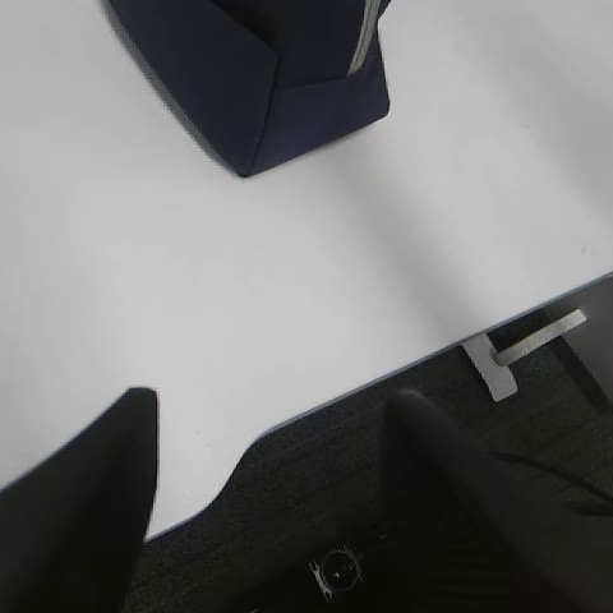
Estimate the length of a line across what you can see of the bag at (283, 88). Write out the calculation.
Physical size ≈ 17.7 cm
Edges: (155, 88), (387, 88)
Size in the image = 387 − 155 = 232 px
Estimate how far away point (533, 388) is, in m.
1.291
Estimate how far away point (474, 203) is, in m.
0.482
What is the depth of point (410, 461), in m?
0.101
